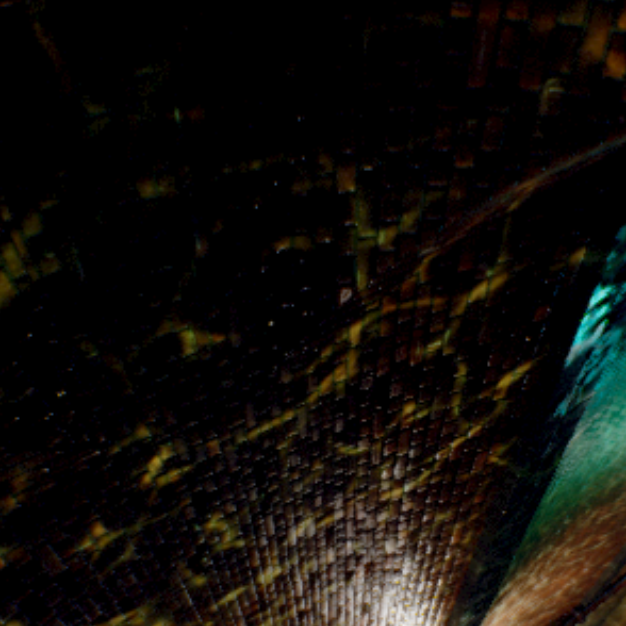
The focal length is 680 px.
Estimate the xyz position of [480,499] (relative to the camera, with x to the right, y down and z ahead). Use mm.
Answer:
(1434, 1590, 5538)

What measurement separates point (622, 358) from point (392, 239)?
3.84 meters

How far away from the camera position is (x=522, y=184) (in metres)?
2.89

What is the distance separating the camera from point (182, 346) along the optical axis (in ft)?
9.90

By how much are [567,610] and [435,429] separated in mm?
12420

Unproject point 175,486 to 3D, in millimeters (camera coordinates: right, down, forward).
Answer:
(-713, 922, 3584)

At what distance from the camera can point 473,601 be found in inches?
282

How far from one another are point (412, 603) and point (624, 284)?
14.4ft

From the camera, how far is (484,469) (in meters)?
5.18

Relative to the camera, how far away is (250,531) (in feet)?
14.1

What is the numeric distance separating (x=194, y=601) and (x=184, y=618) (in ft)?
0.59

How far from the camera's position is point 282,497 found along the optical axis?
4.26 meters

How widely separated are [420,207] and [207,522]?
88.2 inches

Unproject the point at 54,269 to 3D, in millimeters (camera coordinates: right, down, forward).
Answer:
(-852, -121, 2483)

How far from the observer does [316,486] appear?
4.39 metres

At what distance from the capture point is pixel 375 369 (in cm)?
382

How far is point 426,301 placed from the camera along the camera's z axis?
3591 millimetres
